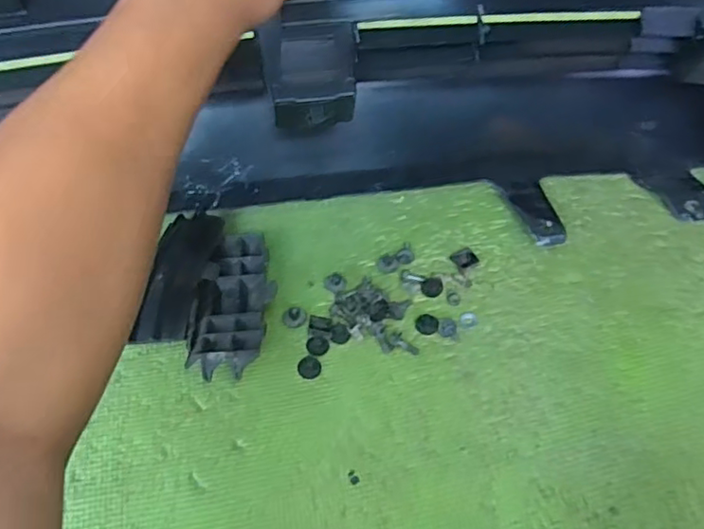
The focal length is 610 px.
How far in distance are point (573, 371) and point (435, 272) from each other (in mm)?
144

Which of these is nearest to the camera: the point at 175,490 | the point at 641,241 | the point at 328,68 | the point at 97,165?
the point at 97,165

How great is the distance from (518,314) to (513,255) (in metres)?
0.063

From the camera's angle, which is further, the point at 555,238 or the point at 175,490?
the point at 555,238

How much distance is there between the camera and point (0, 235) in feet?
0.681

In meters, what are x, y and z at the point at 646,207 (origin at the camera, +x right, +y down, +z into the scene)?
(0.295, -0.058, 0.613)

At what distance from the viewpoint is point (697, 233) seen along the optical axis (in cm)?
58.0

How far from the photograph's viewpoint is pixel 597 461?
464 mm

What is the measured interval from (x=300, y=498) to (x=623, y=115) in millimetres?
506

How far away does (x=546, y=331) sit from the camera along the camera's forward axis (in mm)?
525

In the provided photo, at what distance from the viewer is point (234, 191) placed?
594mm

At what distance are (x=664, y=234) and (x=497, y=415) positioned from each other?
0.254 metres

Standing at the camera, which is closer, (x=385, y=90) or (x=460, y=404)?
(x=460, y=404)

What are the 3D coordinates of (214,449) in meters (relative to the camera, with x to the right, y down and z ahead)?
(-0.103, 0.139, 0.465)

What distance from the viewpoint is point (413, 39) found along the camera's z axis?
51.4 cm

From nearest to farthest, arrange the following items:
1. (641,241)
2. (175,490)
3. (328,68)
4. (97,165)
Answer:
1. (97,165)
2. (175,490)
3. (328,68)
4. (641,241)

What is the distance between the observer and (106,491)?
0.437 m

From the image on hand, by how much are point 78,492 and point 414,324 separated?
0.284m

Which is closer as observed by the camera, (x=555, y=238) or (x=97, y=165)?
(x=97, y=165)

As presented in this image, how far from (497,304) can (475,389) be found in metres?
0.084

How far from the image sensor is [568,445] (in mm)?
471

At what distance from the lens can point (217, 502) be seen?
0.444 meters

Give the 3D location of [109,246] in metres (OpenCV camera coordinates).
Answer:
(-0.096, -0.007, 0.240)
